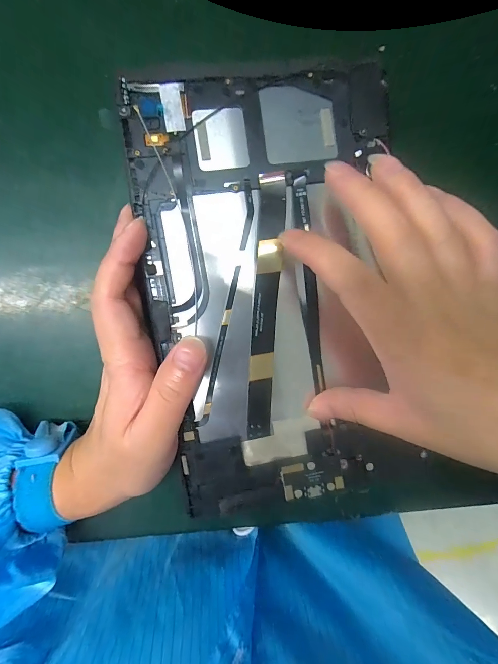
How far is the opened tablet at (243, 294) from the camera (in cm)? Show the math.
Edges: (262, 69), (285, 499)
Physical span: about 24.7 cm
Span in the image = sqrt((285 - 262)^2 + (499 - 69)^2) = 431 px
Focal length: about 320 px
Depth = focal length * physical span / span in the image = 320 * 24.7 / 431 = 18.3 cm
